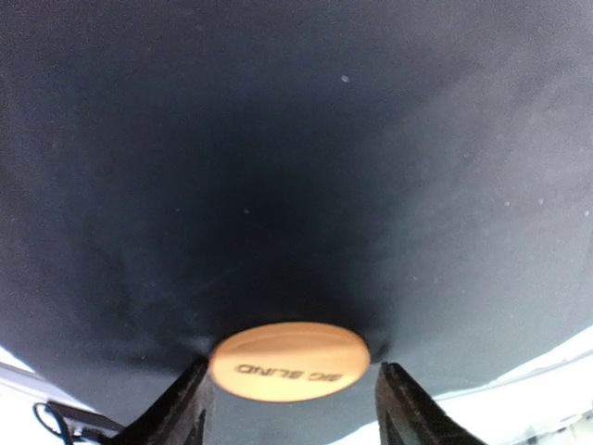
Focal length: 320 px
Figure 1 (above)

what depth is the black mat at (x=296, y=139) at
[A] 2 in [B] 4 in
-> A
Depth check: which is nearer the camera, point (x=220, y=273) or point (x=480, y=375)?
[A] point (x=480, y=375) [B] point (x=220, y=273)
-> B
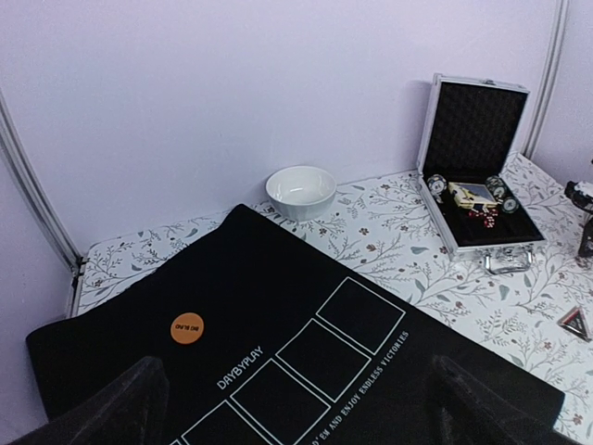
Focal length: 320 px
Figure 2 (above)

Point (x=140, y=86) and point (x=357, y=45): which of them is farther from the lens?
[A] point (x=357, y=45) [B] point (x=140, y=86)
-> A
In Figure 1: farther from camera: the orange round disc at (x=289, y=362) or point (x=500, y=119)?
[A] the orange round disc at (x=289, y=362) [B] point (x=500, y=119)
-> A
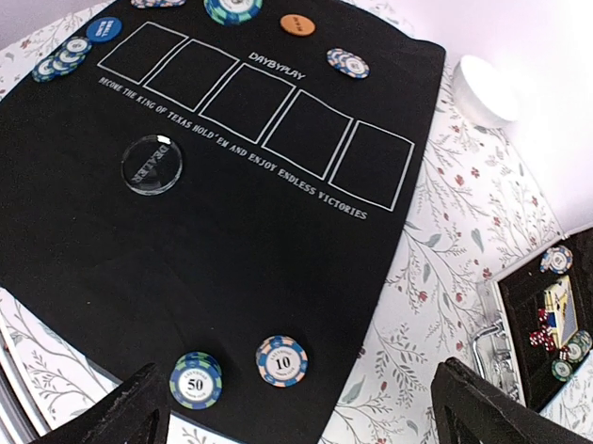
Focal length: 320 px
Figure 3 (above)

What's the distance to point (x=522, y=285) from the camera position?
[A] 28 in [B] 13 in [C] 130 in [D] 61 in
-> B
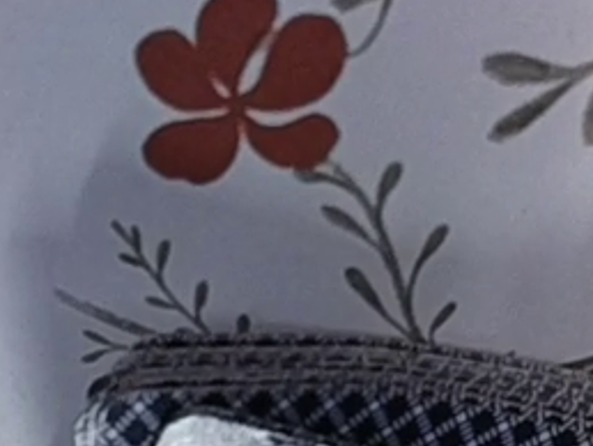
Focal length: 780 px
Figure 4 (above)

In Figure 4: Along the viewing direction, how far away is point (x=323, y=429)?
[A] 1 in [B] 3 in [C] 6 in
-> B
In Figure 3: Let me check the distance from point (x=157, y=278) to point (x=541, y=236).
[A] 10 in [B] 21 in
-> B
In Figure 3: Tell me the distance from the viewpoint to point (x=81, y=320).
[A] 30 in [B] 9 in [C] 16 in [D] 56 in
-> B
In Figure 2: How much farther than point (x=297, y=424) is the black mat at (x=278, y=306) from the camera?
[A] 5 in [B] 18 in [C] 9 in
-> A
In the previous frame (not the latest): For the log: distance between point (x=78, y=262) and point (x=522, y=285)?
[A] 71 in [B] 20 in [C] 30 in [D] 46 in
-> B
